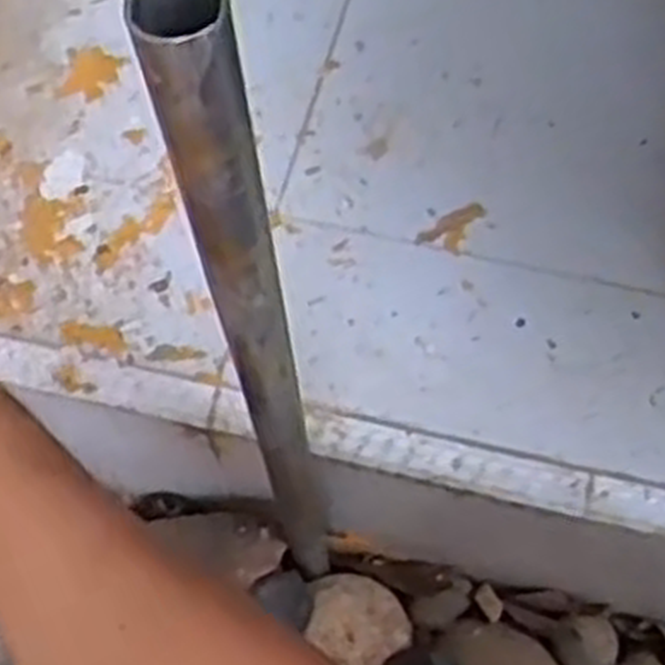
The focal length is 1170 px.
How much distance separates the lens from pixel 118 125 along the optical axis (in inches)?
27.54

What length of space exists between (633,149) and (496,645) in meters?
0.307

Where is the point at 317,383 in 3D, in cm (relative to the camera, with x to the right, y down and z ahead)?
(-0.8, 2.7, 61.7)

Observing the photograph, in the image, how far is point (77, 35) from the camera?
731 mm

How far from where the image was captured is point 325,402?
0.611 metres

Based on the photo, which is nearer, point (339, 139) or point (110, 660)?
point (110, 660)

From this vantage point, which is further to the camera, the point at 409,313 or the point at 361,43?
the point at 361,43

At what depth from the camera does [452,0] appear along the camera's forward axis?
0.734 meters

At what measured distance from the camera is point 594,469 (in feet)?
1.928

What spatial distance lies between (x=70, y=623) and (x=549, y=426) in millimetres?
290

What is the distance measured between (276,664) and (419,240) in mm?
322

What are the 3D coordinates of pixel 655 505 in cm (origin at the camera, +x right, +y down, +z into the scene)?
(16.0, 8.6, 58.0)

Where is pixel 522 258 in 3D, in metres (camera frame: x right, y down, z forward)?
(0.104, -0.040, 0.644)

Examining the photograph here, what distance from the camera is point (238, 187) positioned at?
29.6cm

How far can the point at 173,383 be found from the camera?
2.009 feet

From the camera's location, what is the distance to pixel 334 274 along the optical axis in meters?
0.647

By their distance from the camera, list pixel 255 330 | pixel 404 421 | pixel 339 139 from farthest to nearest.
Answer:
pixel 339 139
pixel 404 421
pixel 255 330

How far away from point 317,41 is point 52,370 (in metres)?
0.261

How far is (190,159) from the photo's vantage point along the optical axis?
280 mm

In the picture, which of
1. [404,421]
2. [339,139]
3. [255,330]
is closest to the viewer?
[255,330]

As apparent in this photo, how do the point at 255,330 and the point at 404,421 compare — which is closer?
the point at 255,330

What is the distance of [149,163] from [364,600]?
0.293 meters

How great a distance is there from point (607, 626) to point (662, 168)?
0.900ft
